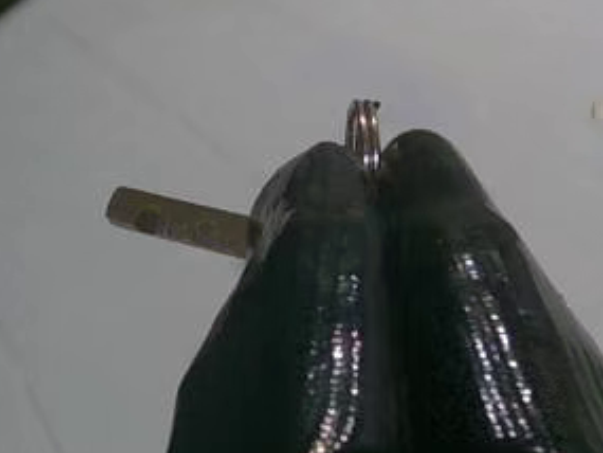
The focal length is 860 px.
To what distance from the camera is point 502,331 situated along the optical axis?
2.55 inches

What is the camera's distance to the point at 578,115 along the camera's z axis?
360 mm

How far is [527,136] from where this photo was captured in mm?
349

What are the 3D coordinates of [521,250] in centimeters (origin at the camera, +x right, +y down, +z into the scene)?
(1.9, 0.2, 7.4)

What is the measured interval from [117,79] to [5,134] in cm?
7.1

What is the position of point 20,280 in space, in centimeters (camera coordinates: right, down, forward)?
(-9.4, 1.7, 29.0)

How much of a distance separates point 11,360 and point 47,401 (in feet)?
0.076

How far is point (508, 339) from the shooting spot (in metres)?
0.064

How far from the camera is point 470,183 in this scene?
0.279 ft

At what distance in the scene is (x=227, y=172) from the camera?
34.3 centimetres

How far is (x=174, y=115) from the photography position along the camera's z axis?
399 millimetres

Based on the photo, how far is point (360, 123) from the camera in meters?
0.114

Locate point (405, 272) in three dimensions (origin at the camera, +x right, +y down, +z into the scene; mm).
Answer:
(8, 4, 72)

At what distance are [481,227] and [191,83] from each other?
374mm

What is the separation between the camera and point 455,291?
0.220ft

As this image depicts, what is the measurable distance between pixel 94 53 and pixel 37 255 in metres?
0.214
